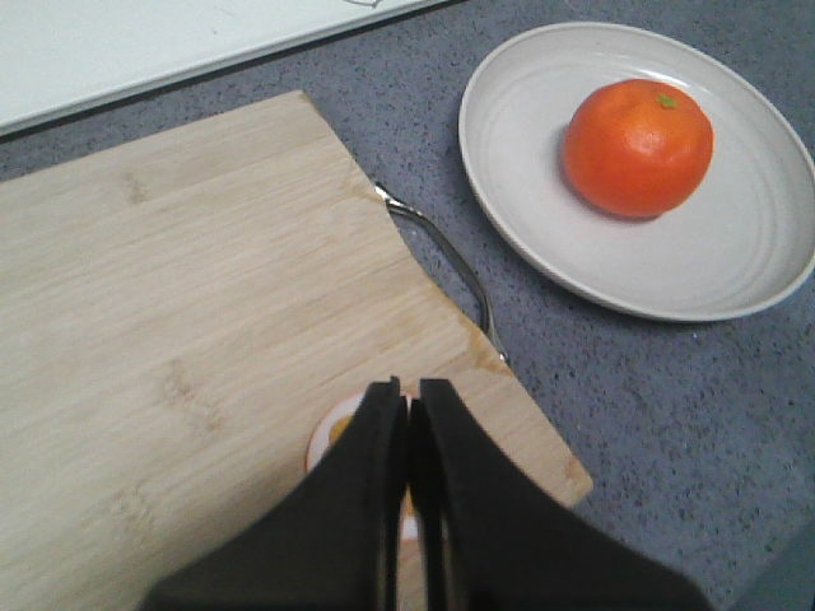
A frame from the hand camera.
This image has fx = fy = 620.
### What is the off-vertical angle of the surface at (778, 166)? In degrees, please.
39

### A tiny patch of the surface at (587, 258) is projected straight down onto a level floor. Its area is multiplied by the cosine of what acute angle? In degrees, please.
3

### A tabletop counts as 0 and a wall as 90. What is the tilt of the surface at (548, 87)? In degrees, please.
19

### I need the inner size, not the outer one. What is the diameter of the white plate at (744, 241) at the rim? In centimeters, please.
18.8

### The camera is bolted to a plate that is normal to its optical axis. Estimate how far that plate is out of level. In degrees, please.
29

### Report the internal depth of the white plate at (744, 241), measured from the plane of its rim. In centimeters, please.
2.7

